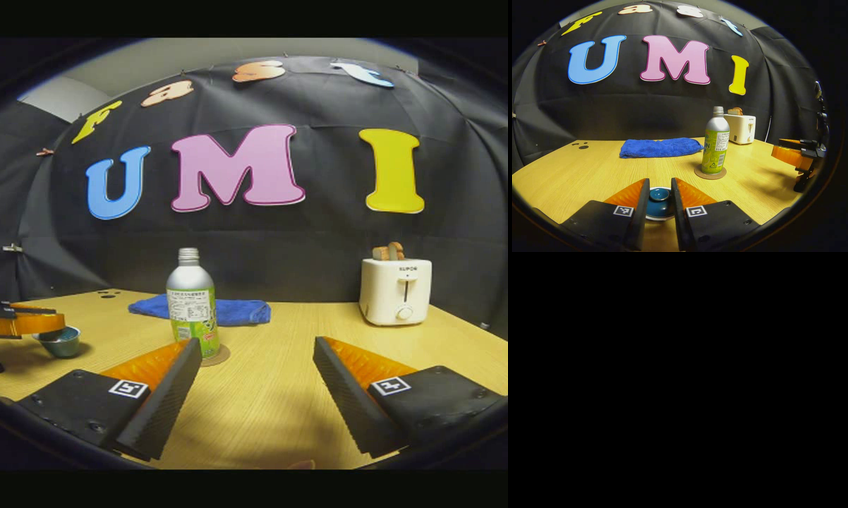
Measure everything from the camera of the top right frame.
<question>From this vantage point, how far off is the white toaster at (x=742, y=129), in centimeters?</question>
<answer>about 49.1 centimeters</answer>
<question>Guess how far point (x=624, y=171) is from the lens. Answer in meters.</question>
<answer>about 0.260 meters</answer>
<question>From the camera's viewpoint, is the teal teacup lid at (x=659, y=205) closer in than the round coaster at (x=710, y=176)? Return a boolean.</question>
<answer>true</answer>
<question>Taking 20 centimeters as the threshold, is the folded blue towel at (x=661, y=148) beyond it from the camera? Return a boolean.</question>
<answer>true</answer>
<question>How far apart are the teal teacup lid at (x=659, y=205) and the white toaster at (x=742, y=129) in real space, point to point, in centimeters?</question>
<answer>about 52.1 centimeters</answer>
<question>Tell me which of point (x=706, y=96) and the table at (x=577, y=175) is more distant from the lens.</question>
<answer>point (x=706, y=96)</answer>
